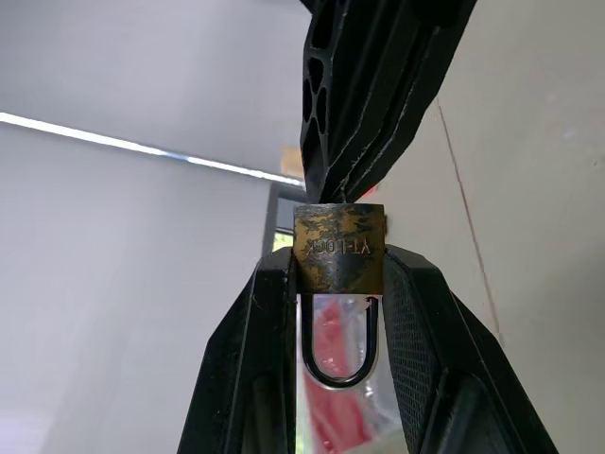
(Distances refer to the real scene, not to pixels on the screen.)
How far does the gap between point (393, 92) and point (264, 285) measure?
0.05 metres

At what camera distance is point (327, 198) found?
102mm

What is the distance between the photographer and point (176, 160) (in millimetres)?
942

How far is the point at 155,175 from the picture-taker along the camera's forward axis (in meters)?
0.92

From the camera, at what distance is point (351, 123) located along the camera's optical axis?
0.09 meters

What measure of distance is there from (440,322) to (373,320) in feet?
0.15

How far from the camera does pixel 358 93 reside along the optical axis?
0.257 ft

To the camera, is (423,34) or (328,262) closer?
(423,34)

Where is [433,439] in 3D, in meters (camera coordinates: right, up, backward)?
(0.022, -0.036, -0.063)

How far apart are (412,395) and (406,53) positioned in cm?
6.5

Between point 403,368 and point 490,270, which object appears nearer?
point 403,368

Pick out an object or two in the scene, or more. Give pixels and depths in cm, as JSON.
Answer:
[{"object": "brass padlock", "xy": [340, 248], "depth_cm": 9.4}]

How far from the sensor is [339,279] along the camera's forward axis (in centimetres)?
9.4

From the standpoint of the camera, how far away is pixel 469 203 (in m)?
0.30

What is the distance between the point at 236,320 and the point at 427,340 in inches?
1.33

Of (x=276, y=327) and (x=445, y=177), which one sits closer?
(x=276, y=327)

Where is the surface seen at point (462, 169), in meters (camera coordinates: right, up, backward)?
(0.140, 0.050, -0.325)

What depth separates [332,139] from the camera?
0.09 meters
